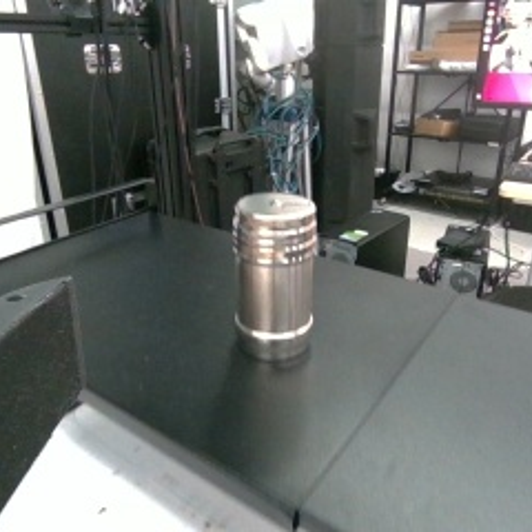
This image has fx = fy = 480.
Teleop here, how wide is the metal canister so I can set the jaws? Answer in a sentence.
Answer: In reality, the metal canister is 38 mm wide.
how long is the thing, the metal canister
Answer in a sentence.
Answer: The overall length of the metal canister works out to 87 mm.
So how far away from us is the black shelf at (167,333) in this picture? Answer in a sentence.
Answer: Looking through the camera, the black shelf is about 278 mm away.
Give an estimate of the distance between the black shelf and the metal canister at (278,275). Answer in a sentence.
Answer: Going straight from the black shelf to the metal canister covers 85 mm.
